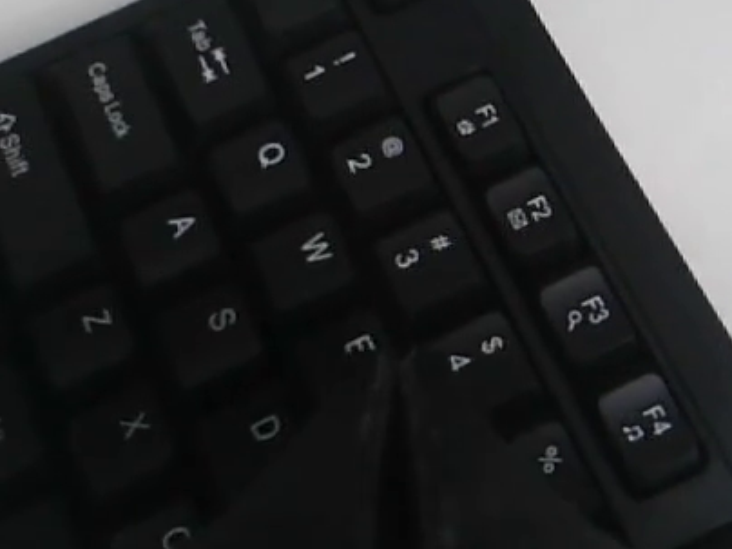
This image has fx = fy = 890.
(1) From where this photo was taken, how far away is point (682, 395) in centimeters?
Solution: 14.2 cm
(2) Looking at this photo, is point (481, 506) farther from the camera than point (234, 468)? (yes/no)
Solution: no
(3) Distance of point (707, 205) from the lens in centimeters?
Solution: 16.4 cm
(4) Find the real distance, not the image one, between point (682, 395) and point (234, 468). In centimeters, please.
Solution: 7.1 cm
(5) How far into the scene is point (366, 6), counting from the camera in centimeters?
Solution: 16.1 cm
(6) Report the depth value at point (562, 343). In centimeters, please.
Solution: 14.3 cm
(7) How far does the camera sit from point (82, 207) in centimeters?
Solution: 15.6 cm
